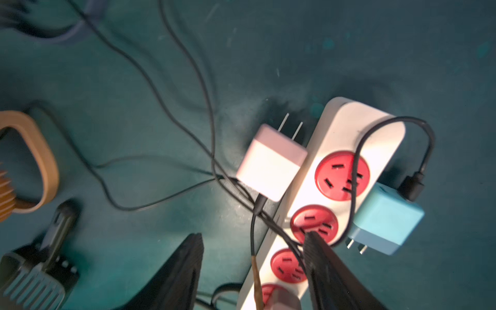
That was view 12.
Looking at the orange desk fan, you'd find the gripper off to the right in this shot.
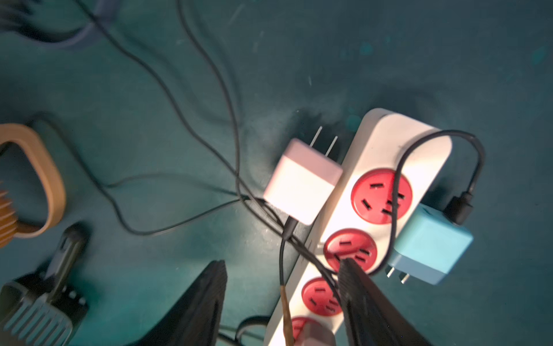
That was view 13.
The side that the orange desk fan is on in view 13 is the left.
